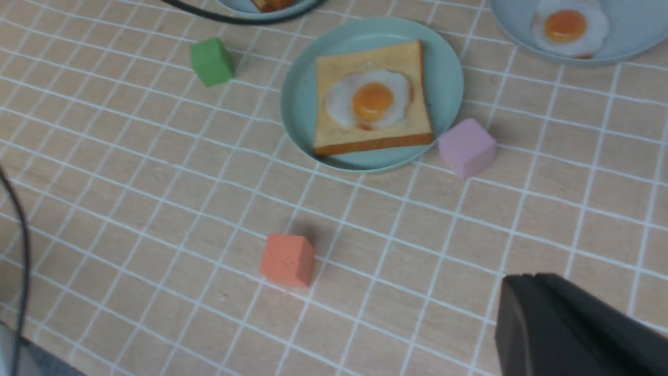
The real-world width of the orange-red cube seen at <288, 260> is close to 1.9 in.
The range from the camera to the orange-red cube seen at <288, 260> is 16.0 in.
